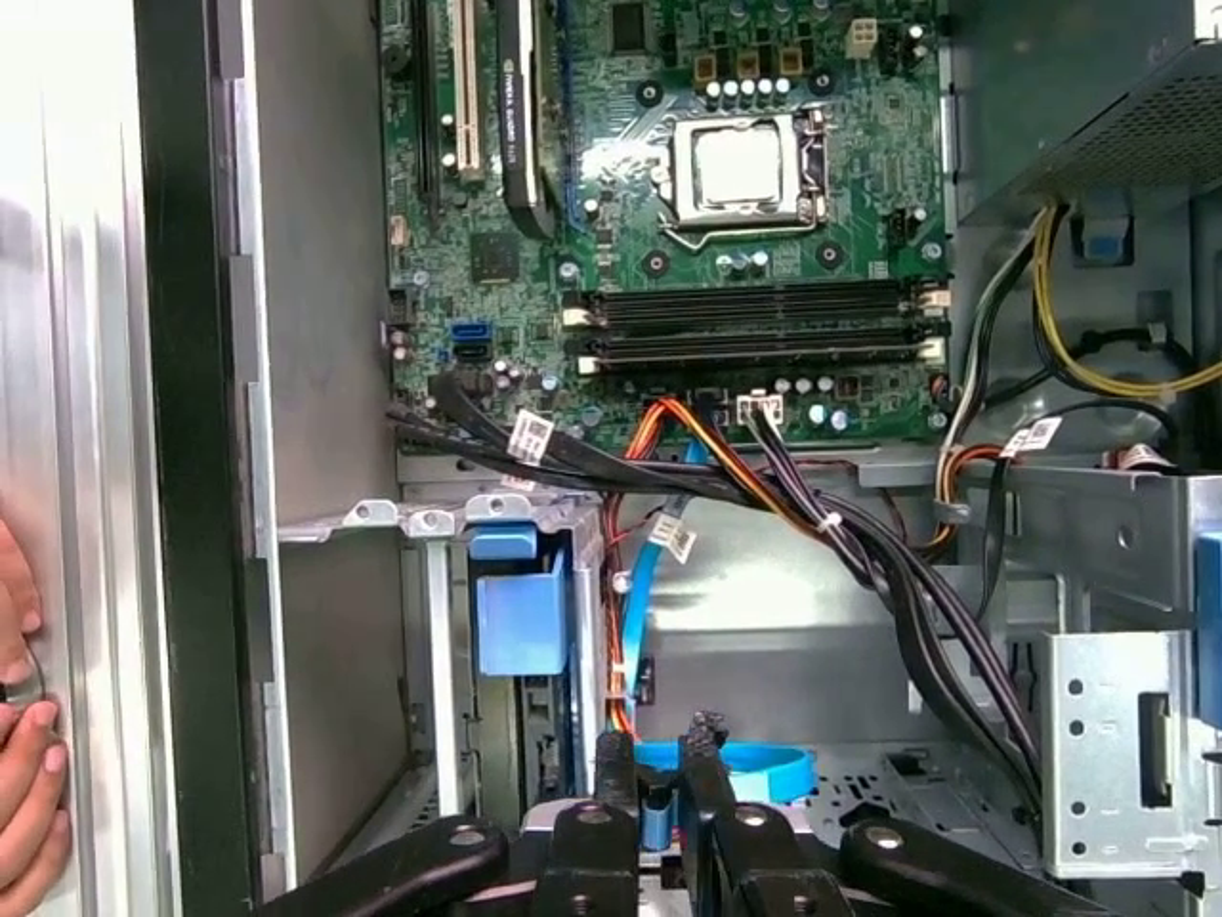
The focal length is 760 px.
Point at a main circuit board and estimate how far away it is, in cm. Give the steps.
Pixel: (652, 199)
Edge pixels: (387, 226), (943, 217)
Apparent size = √((943 − 387)² + (226 − 217)²) = 556 px
Real size ≈ 24.4 cm
Distance = focal length × real size ÷ apparent size = 760 × 24.4 ÷ 556 = 33.4 cm
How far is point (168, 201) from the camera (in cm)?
18.4
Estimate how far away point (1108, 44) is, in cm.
21.7
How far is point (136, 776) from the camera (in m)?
0.373
